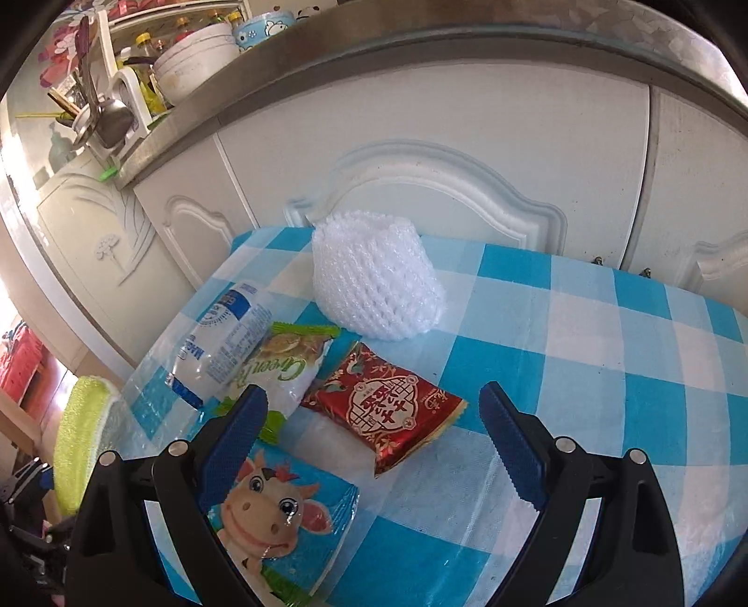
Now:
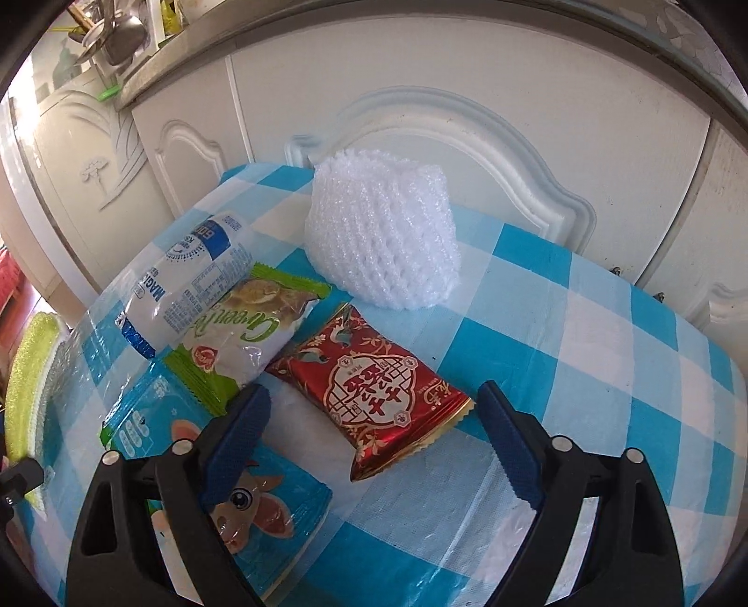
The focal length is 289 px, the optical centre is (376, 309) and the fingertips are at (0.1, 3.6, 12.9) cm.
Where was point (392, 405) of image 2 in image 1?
[399, 414]
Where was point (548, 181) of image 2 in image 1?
[516, 197]
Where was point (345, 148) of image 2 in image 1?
[334, 209]
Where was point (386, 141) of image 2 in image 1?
[370, 192]
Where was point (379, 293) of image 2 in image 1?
[380, 329]
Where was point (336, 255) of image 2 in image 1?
[341, 305]
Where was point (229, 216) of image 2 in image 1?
[245, 283]
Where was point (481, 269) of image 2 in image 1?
[468, 291]
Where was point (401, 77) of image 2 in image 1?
[370, 134]
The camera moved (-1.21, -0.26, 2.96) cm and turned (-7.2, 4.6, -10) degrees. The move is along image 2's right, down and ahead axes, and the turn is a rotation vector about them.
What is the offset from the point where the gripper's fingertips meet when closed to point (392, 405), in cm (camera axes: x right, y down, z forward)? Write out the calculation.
In image 1: (399, 414)
Lens distortion: small
With the camera's turn undone = (399, 414) rotated by (7.2, -4.6, 10) degrees = (361, 375)
Shift in x = 361 - 392 = -31 px
Pixels from centre = 361 - 376 = -15 px
Depth = (focal length * move right - pixels from centre * move ahead) / shift = (289 * (-1.21) - (-15) * 2.96) / (-31) = (-349.69 - (-44.4)) / (-31) = -305.29 / (-31) = 9.8 cm
Right of the camera = (x - centre x) * depth / focal length = (392 - 376) * 9.8 / 289 = 0.5 cm
Down from the camera = (y - centre y) * depth / focal length = (405 - 309) * 9.8 / 289 = 3.3 cm
Offset = (right, down, depth) - fingertips = (0.5, 3.3, 9.8) - (0.1, 3.6, 12.9) = (0.4, -0.3, -3.1) cm
Between the fingers? maybe
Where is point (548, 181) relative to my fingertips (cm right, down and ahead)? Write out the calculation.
In image 1: (516, 197)
Lens distortion: too large to triangulate
Depth by eye: about 15.9 cm
Right of the camera: about 11.9 cm
Down from the camera: about -8.9 cm
Offset = (right, down, depth) - fingertips = (11.9, -8.9, 15.9) - (0.1, 3.6, 12.9) = (11.8, -12.5, 3.0) cm
Between the fingers? no
